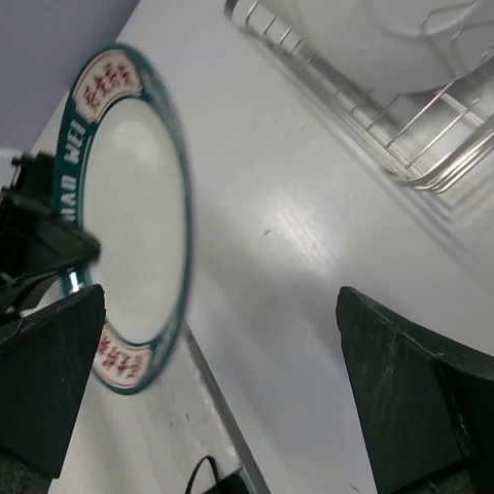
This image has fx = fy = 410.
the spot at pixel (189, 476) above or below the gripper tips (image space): below
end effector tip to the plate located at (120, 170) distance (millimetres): 141
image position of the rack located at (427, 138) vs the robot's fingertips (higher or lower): higher
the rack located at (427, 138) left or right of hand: right
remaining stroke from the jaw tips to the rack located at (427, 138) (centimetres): 24.3
